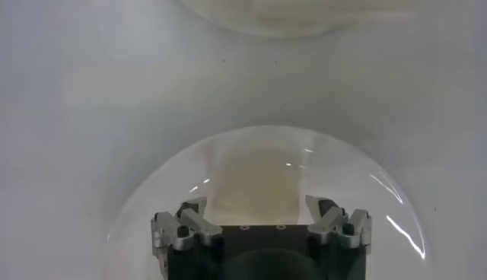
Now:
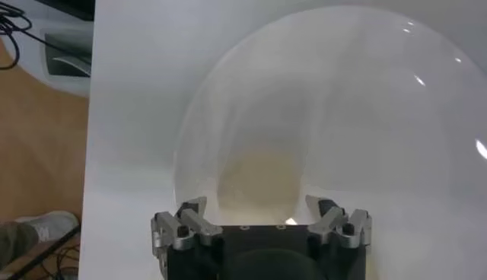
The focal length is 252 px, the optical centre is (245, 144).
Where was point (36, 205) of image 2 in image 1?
out of view
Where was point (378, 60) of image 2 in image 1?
[292, 167]
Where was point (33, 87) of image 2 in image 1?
out of view
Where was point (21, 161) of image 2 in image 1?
out of view
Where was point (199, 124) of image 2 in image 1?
[119, 254]
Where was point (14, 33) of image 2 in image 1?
out of view
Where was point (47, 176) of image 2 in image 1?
out of view
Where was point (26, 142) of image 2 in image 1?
out of view
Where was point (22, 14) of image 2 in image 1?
out of view
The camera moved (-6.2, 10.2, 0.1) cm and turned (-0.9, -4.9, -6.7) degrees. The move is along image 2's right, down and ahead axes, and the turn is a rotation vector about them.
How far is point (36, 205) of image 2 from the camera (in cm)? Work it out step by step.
Match in image 1: out of view, so can't triangulate
Depth: about 102.0 cm
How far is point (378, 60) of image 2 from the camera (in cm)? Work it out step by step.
Match in image 1: (292, 167)
Lens distortion: small
Without the rotation = (292, 167) rotated by (0.9, 4.9, 6.7) degrees = (312, 170)
Shift in y = 170 - 60 = 110 px
Pixels from centre = 170 - 144 = 26 px
Depth = (focal length * move down - pixels from centre * move ahead) / shift = (252 * 10.2 - 26 * 0.1) / 110 = (2570.4 - 2.6) / 110 = 2567.8 / 110 = 23.3 cm
